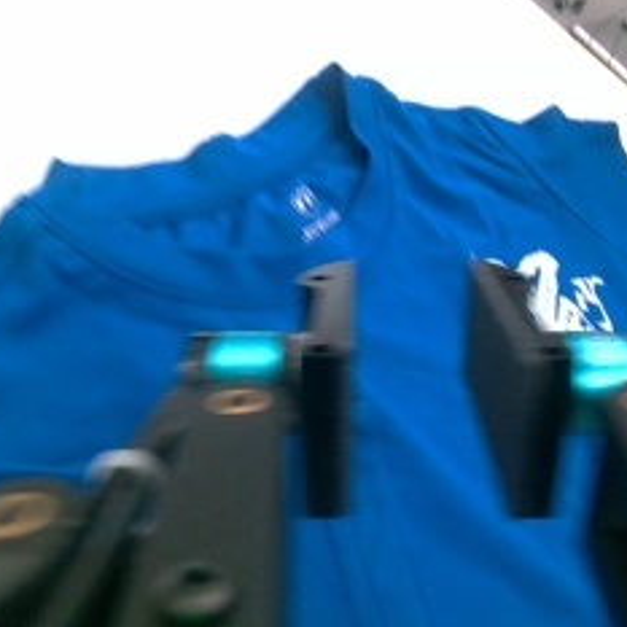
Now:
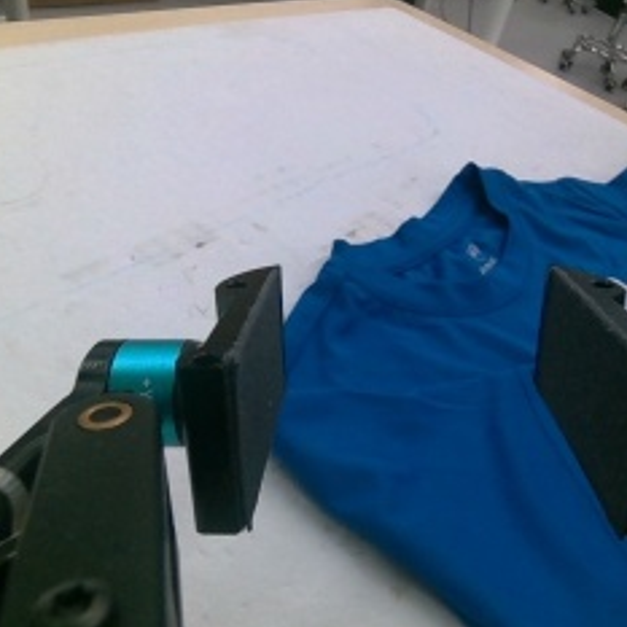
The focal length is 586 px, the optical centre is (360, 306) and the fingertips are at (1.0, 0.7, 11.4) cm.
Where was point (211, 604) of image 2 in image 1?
out of view
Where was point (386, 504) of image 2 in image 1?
out of view
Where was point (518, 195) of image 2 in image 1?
[395, 120]
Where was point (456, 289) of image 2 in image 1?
[252, 261]
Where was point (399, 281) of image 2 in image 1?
[161, 239]
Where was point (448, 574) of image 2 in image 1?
out of view
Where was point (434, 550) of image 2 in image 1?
out of view
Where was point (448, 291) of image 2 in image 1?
[238, 265]
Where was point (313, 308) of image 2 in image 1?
out of view
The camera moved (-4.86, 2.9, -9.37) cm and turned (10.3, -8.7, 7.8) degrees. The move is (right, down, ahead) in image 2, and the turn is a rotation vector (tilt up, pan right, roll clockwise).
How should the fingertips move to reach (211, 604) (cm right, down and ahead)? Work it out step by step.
Match in image 1: out of view, so can't triangulate
Depth ≈ 15.6 cm
Right of the camera = (x - centre x) * depth / focal length = (211 - 360) * 15.6 / 586 = -4.0 cm
Down from the camera = (y - centre y) * depth / focal length = (604 - 306) * 15.6 / 586 = 7.9 cm
From the fingertips = (right, down, depth) - fingertips = (-4.0, 7.9, 15.6) - (1.0, 0.7, 11.4) = (-5.0, 7.2, 4.2) cm
Between the fingers? no
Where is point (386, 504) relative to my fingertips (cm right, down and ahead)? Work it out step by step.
Match in image 1: out of view, so can't triangulate
Depth ≈ 18.2 cm
Right of the camera = (x - centre x) * depth / focal length = (386 - 360) * 18.2 / 586 = 0.8 cm
Down from the camera = (y - centre y) * depth / focal length = (504 - 306) * 18.2 / 586 = 6.1 cm
From the fingertips = (right, down, depth) - fingertips = (0.8, 6.1, 18.2) - (1.0, 0.7, 11.4) = (-0.2, 5.4, 6.8) cm
Between the fingers? no
